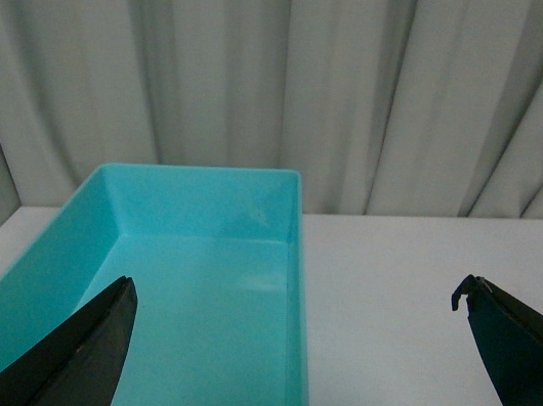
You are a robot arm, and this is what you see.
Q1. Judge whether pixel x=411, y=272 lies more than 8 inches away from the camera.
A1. yep

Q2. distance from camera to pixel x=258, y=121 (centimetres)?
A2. Around 50.8 centimetres.

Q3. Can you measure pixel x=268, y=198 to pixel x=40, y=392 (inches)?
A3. That's roughly 16.9 inches.

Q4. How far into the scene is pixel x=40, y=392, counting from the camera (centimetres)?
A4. The depth is 6.3 centimetres.

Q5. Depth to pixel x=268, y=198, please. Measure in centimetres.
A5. About 49.0 centimetres from the camera.

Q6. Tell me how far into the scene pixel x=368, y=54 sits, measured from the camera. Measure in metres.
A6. Somewhere near 0.452 metres.

